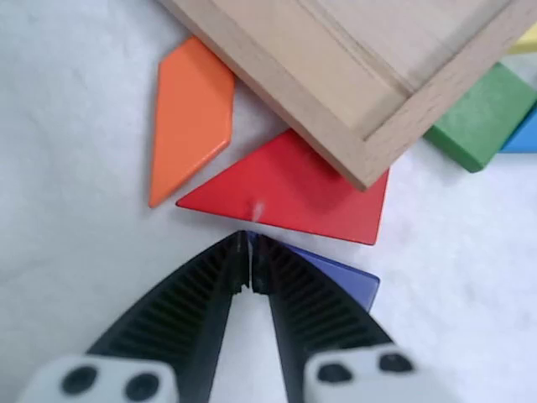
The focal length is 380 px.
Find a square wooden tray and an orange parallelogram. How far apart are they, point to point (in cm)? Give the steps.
Square wooden tray: pixel (368, 76), depth: about 13.2 cm
Orange parallelogram: pixel (190, 118), depth: about 13.5 cm
Offset across the image: about 6.4 cm
Depth offset = 13.5 - 13.2 = 0.3 cm
Total distance = sqrt(offset across the image^2 + depth offset^2) = sqrt(6.4^2 + 0.3^2) = 6.4 cm
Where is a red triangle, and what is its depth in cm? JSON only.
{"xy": [294, 189], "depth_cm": 13.6}
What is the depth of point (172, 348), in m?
0.084
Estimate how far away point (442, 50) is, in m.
0.134
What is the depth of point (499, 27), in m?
0.133
